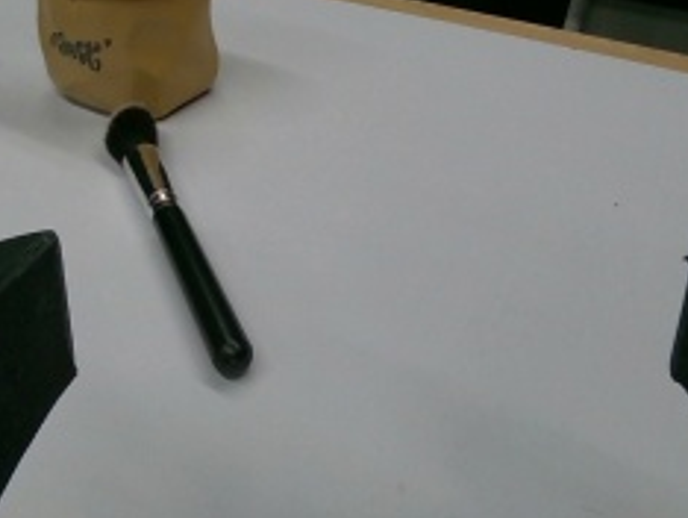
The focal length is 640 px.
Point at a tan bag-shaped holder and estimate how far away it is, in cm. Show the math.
Pixel: (130, 54)
Endpoints: (38, 17), (206, 9)
Apparent size = sqrt((206 - 38)^2 + (17 - 9)^2) = 168 px
Real size: about 7.5 cm
Distance = focal length * real size / apparent size = 640 * 7.5 / 168 = 28.6 cm
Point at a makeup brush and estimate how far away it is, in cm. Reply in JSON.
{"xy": [130, 130], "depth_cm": 26.2}
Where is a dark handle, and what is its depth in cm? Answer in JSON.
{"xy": [230, 348], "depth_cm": 17.4}
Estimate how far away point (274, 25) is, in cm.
41.2
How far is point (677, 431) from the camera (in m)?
0.166
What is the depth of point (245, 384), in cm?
17.7
